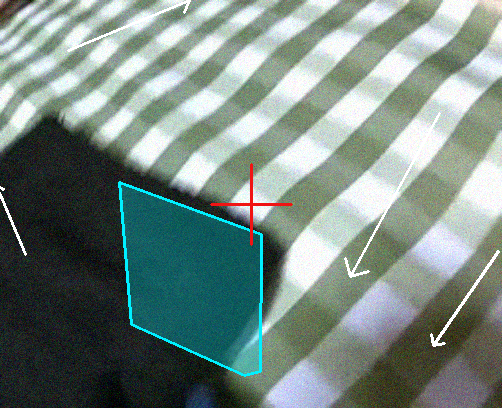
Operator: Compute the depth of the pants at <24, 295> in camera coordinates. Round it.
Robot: approximately 6 inches
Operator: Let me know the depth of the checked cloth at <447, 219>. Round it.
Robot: approximately 5 inches
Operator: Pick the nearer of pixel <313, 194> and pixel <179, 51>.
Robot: pixel <313, 194>
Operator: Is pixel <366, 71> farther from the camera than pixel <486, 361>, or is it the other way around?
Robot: pixel <366, 71>
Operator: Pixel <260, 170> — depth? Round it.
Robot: approximately 6 inches
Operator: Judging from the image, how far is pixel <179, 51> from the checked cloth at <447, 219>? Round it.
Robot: approximately 6 inches
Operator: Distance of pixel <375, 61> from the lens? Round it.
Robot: approximately 7 inches
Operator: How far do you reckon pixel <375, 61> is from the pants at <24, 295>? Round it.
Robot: approximately 6 inches
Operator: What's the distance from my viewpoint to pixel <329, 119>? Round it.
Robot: approximately 6 inches
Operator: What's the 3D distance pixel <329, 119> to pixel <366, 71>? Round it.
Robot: approximately 1 inch
